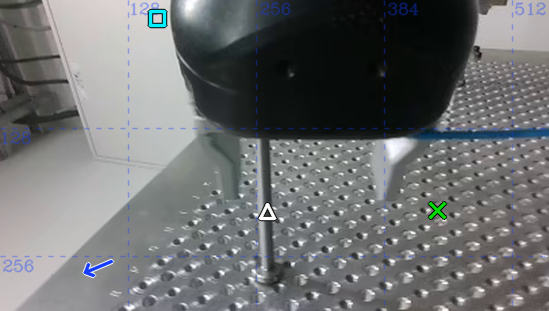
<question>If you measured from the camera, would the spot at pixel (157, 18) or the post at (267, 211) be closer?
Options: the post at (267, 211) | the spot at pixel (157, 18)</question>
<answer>the post at (267, 211)</answer>
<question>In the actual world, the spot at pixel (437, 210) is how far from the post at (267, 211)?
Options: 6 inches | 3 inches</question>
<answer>6 inches</answer>
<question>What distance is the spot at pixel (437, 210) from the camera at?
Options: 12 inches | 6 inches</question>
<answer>12 inches</answer>
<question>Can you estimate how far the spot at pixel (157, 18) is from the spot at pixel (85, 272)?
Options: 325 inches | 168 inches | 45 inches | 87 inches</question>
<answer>45 inches</answer>
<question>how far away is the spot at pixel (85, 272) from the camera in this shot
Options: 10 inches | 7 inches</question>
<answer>10 inches</answer>
